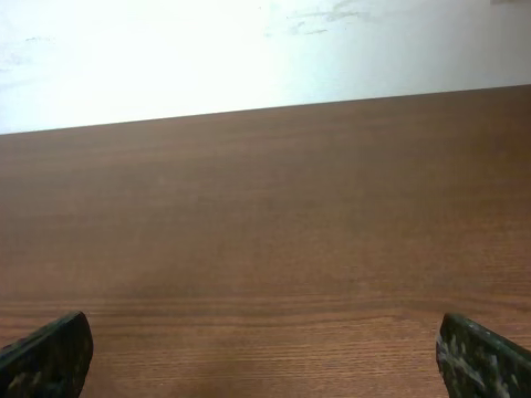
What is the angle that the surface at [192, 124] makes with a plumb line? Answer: ~90°
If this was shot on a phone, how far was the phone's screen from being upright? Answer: ~37°
